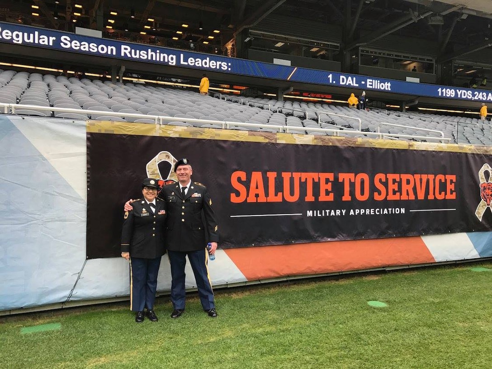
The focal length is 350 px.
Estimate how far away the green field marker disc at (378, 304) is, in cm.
443.4
